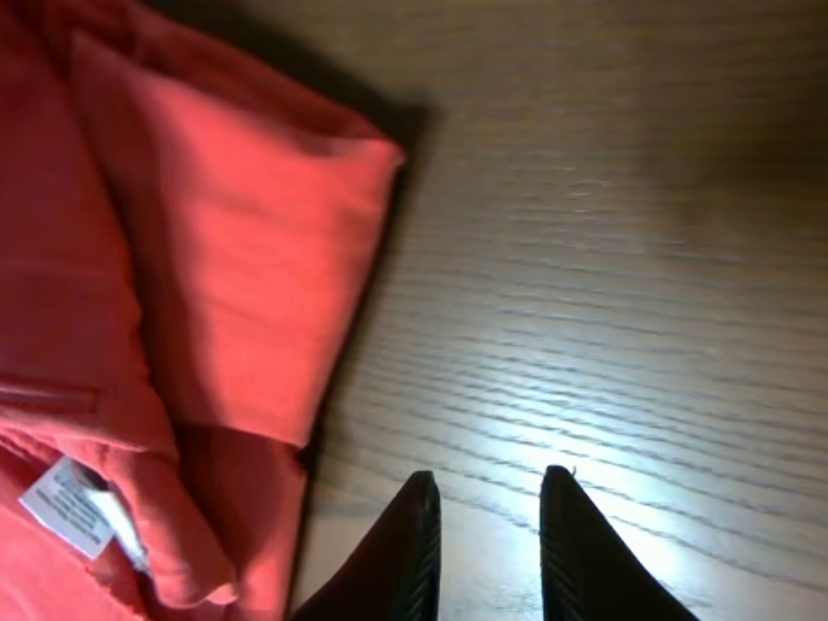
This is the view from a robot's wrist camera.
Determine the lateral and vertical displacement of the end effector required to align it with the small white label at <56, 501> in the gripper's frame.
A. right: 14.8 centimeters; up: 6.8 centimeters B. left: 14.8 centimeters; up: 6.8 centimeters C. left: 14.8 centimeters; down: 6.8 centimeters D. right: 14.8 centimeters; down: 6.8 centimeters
C. left: 14.8 centimeters; down: 6.8 centimeters
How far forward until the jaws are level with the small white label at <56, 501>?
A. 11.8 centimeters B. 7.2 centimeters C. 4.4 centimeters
B. 7.2 centimeters
